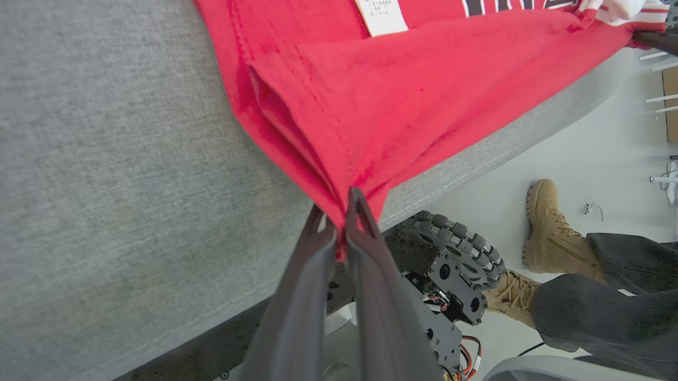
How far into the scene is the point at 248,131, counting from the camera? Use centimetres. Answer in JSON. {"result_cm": 10.3}
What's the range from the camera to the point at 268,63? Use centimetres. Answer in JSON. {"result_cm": 10.1}
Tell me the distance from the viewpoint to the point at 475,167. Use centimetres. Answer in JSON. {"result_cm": 21.3}
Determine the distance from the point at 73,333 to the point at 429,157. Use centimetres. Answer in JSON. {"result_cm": 17.1}
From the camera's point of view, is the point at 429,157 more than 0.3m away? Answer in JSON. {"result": false}
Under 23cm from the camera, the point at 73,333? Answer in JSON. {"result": true}
